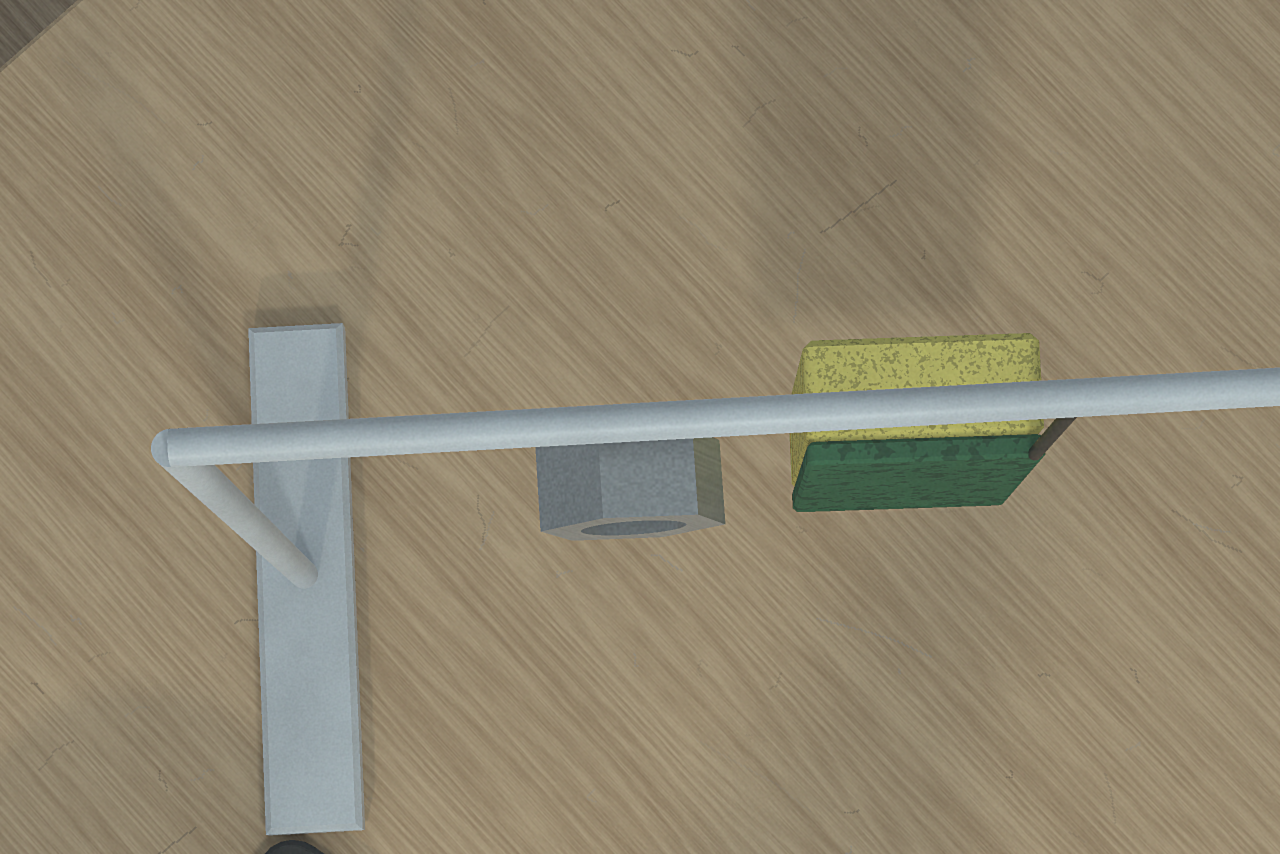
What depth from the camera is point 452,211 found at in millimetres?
932

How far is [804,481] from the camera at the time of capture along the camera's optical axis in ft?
2.498

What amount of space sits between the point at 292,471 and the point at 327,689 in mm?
70

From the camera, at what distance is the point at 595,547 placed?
2.999 ft

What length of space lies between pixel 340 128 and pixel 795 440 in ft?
0.745

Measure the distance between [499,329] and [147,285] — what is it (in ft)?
0.376

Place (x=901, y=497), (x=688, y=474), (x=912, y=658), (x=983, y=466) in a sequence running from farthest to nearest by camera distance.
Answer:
(x=912, y=658) → (x=901, y=497) → (x=983, y=466) → (x=688, y=474)

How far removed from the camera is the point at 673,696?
35.69 inches

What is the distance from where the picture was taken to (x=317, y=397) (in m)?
0.910

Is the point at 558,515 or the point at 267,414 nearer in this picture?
the point at 558,515

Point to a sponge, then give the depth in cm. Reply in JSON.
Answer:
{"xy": [913, 451], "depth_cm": 72.9}

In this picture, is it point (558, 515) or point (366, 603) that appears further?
point (366, 603)

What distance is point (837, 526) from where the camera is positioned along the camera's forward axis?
3.002ft

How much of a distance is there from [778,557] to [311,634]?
0.149 metres

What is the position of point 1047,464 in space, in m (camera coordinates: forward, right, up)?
(0.918, 0.130, -0.012)

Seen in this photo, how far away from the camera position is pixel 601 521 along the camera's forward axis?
2.160ft

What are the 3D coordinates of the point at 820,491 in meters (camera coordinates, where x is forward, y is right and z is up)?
(0.779, 0.049, -0.017)

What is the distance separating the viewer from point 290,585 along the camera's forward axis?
0.900 m
